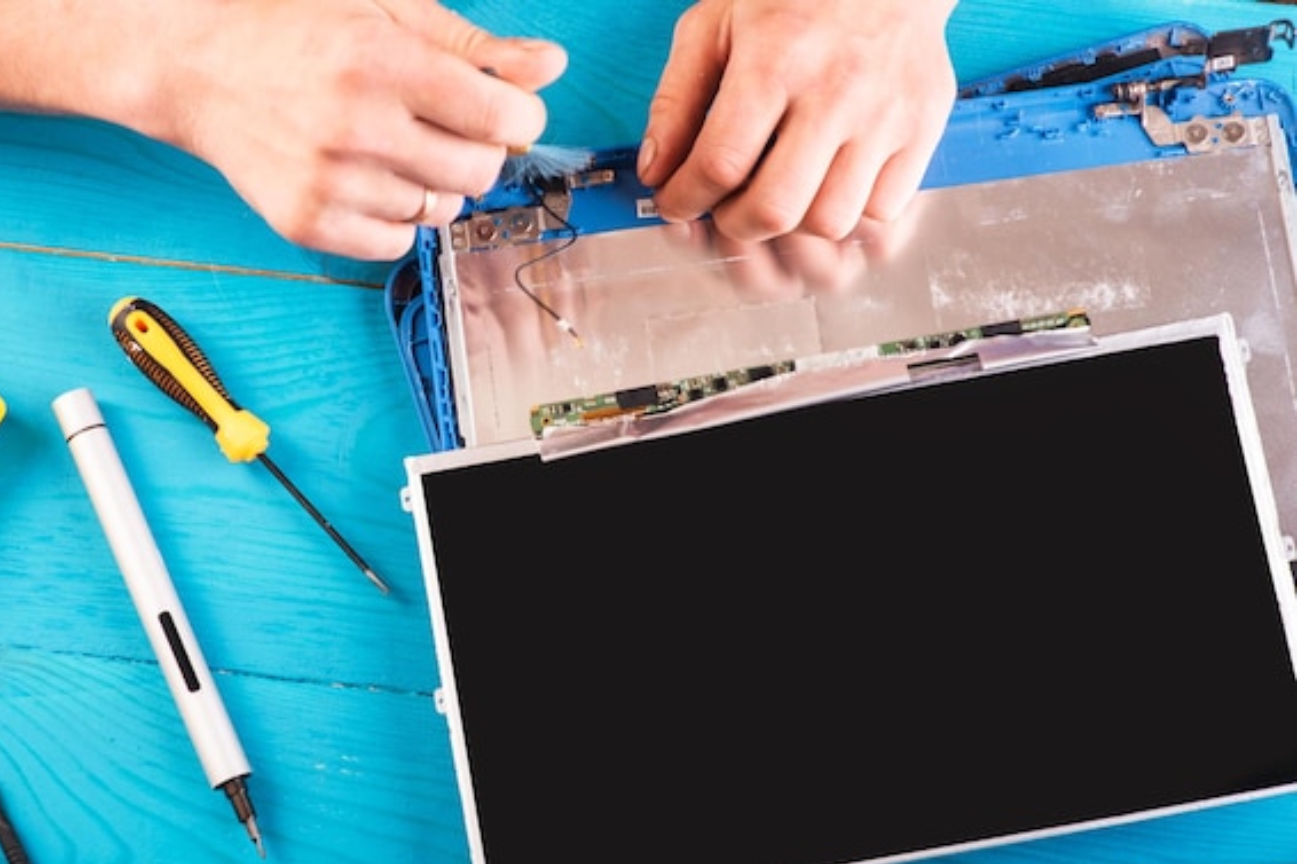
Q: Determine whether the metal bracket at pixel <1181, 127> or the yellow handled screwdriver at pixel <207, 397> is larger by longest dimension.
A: the yellow handled screwdriver
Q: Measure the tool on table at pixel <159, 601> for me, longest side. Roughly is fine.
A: 16 cm
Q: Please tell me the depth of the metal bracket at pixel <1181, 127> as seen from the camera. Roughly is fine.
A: 63 cm
